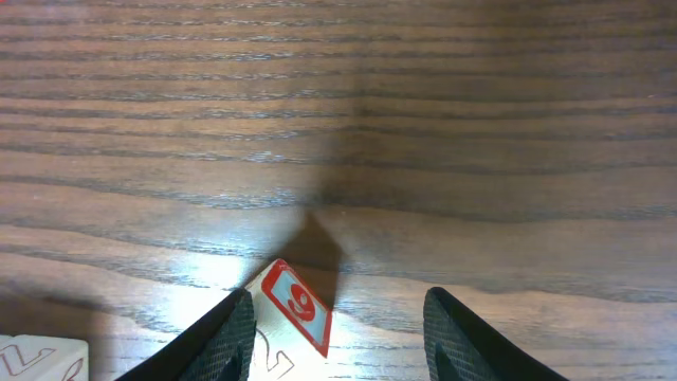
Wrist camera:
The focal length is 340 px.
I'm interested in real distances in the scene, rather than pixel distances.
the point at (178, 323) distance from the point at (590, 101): 0.17 m
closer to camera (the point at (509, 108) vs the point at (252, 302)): The point at (252, 302)
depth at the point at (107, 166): 0.13 m
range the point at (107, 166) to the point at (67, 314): 0.06 m
